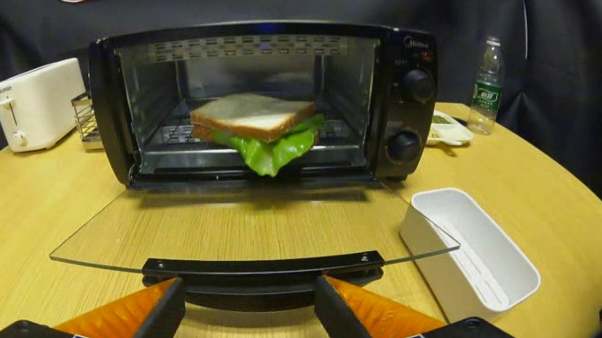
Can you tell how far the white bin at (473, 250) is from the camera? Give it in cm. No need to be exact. 24
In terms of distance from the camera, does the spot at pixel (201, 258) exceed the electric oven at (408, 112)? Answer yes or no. No
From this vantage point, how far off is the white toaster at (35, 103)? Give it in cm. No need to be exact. 32
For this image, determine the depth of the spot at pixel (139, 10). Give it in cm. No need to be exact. 49
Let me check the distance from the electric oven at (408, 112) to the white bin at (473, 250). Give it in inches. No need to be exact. 7
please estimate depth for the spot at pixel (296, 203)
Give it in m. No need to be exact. 0.31
